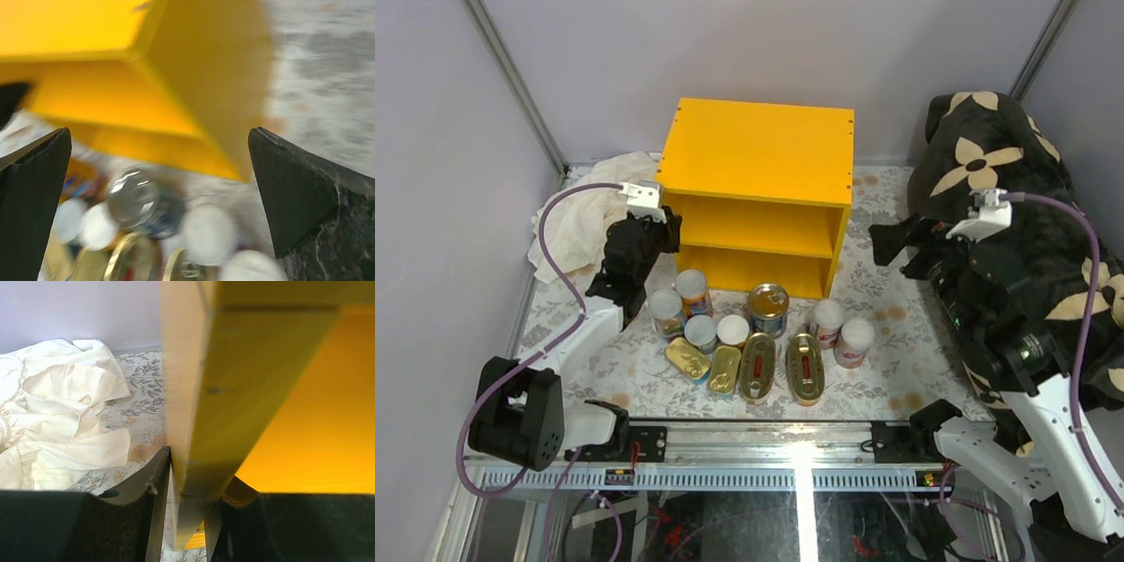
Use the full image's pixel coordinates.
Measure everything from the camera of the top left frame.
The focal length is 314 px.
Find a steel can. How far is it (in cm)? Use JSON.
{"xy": [133, 197], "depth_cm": 43.4}
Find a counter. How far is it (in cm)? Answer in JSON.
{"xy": [339, 61], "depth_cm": 50.3}
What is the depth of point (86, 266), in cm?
48.0
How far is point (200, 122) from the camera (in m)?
0.312
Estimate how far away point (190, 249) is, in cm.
35.2
